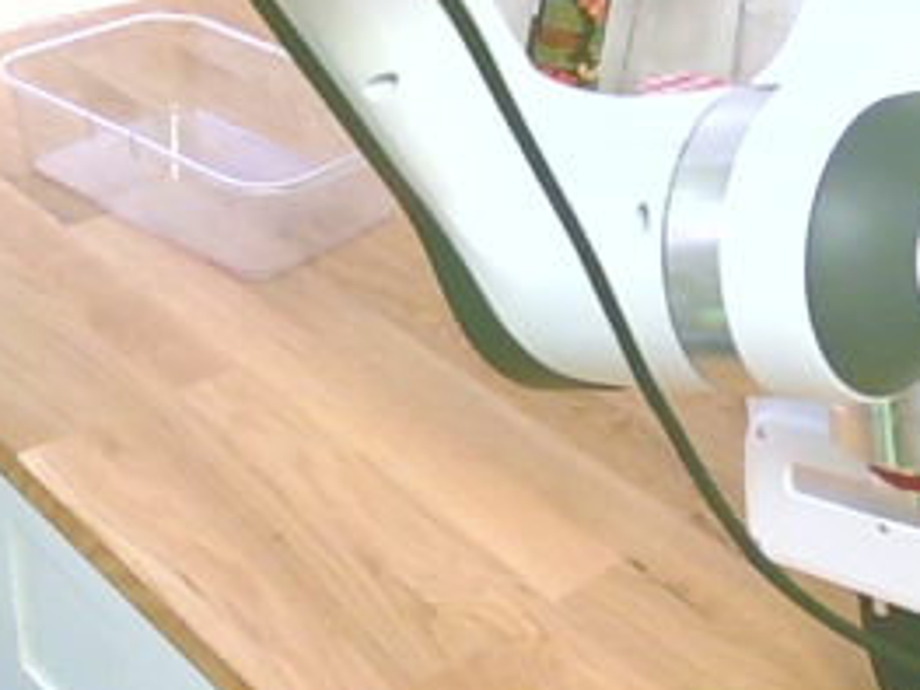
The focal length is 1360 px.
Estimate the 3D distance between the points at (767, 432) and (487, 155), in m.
0.203
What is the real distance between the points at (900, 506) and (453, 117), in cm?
24.0
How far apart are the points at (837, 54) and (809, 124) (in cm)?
3.6
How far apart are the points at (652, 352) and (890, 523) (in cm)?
16.7
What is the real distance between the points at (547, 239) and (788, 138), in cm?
8.3
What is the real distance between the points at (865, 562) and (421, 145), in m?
0.262
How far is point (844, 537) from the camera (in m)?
0.550
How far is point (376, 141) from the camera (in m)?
0.415
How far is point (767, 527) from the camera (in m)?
0.588
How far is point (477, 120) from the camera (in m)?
0.419
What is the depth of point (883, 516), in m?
0.528
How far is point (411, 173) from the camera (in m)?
0.421
